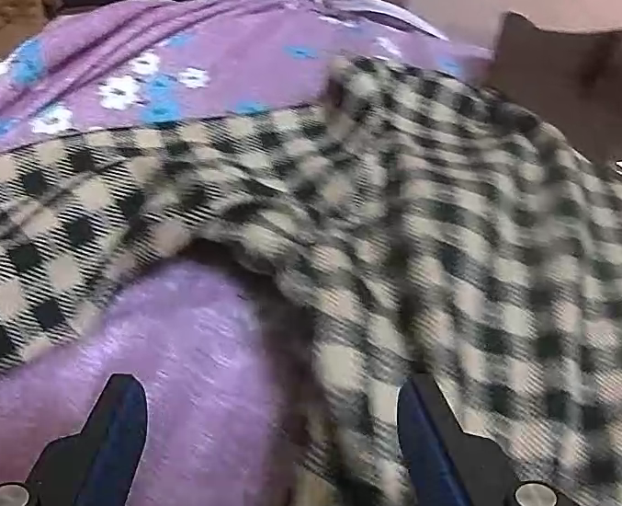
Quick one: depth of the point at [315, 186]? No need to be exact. 29cm
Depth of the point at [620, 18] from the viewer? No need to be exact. 47cm
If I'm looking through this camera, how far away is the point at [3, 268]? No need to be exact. 20cm
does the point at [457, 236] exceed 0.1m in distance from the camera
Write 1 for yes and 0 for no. 1
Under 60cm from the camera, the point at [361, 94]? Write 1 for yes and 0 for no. 1
